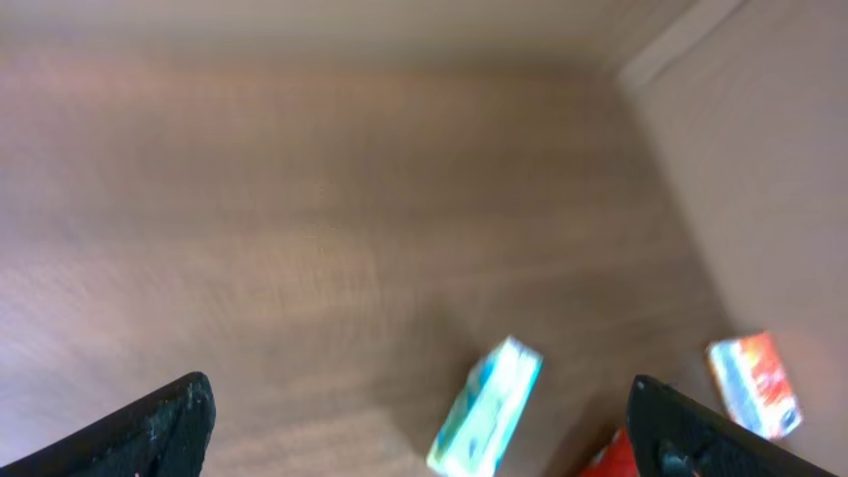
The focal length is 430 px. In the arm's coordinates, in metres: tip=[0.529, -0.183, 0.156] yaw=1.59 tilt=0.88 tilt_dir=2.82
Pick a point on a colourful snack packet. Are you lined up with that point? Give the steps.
Colourful snack packet: at (761, 403)
Spot straight below the gripper: (308, 402)
Offset right in the picture ≈ 0.340 m
Offset up in the picture ≈ 0.002 m
Picture right, in the arm's axes = (cos(yaw), sin(yaw)) = (cos(1.59), sin(1.59)) = (-0.019, 1.000)
Picture up, in the arm's axes = (-sin(yaw), cos(yaw)) = (-1.000, -0.019)
Move = offset right · picture right + offset up · picture up = 0.340 · (-0.019, 1.000) + 0.002 · (-1.000, -0.019) = (-0.008, 0.340) m
Goal = tip + move = (0.529, -0.183) + (-0.008, 0.340) = (0.521, 0.157) m
Distance to move = √((-0.008)² + 0.340²) = 0.340 m
Lined up (within 0.02 m)? 0.340 ≥ 0.02, so no
